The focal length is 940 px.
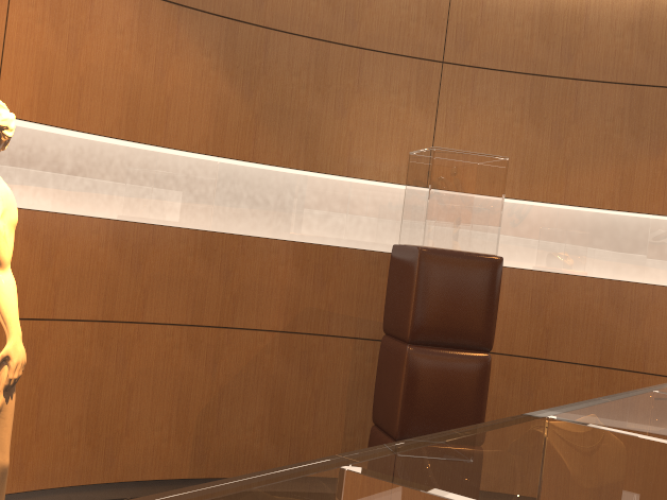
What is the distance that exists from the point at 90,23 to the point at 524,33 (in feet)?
8.42

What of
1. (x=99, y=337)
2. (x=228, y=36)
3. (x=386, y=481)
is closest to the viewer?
(x=386, y=481)

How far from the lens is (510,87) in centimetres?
561

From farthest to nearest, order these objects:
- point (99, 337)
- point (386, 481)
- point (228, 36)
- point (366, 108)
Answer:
point (366, 108), point (228, 36), point (99, 337), point (386, 481)

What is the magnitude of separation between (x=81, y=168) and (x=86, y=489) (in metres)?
1.64

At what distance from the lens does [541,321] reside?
221 inches

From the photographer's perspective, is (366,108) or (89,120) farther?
(366,108)

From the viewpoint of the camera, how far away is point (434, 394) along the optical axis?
4.69 metres

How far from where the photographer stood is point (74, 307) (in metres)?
4.57

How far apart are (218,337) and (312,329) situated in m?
0.57

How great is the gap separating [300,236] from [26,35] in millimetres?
1874

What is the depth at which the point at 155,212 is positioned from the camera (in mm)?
4854

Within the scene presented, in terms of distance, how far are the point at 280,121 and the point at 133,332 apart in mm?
1421

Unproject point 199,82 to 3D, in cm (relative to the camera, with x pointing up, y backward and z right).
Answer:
(89, -495, -71)

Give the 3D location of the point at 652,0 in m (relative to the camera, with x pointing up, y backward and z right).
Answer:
(1.46, -5.58, 1.86)

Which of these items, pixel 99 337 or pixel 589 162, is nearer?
pixel 99 337

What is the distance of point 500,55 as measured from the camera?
5.60m

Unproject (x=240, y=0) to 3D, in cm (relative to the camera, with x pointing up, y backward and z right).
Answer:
(135, -506, -50)

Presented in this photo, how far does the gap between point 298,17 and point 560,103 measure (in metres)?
1.64

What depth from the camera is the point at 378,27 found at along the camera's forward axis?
5.44 m

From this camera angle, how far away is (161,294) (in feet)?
16.1

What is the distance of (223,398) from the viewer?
517 centimetres

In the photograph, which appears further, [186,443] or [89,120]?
[186,443]
